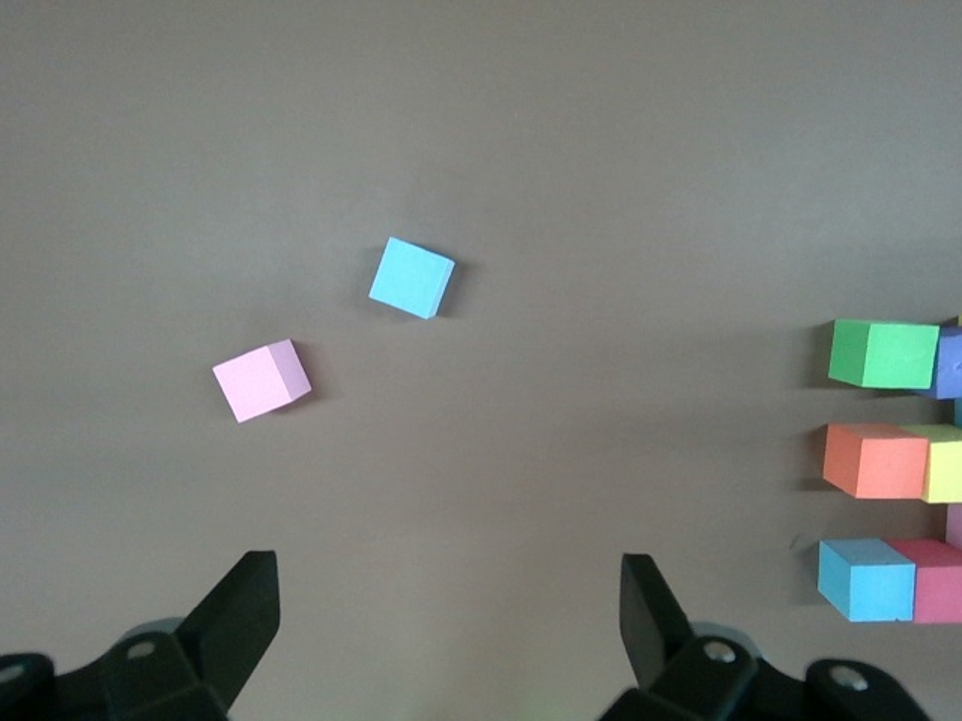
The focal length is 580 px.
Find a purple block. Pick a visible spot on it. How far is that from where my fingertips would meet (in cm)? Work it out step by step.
Where the fingertips would meet: pixel (449, 587), depth ≈ 16.4 cm
Purple block: pixel (265, 379), depth ≈ 56.3 cm
Forward = object depth − fingertip depth = 56.3 − 16.4 = 39.9 cm
Right of the fingertips ≈ -20.3 cm
Down from the fingertips ≈ -5.0 cm
Total distance = √(forward² + right² + down²) = √(39.9² + (-20.3)² + (-5.0)²) = 45.0 cm
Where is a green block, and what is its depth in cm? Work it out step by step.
Pixel: (877, 353)
Opposite edges: (881, 388), (886, 322)
Size in the image = √((886 − 881)² + (388 − 322)²) = 66 px
Real size ≈ 6.1 cm
Distance = focal length × real size / size in the image = 580 × 6.1 / 66 = 53.6 cm
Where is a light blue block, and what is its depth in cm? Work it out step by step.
Pixel: (412, 277)
Opposite edges: (380, 267), (444, 291)
Size in the image = √((444 − 380)² + (291 − 267)²) = 68 px
Real size ≈ 6.4 cm
Distance = focal length × real size / size in the image = 580 × 6.4 / 68 = 54.6 cm
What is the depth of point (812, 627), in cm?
64.0
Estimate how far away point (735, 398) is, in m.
0.61
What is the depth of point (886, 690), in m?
0.09
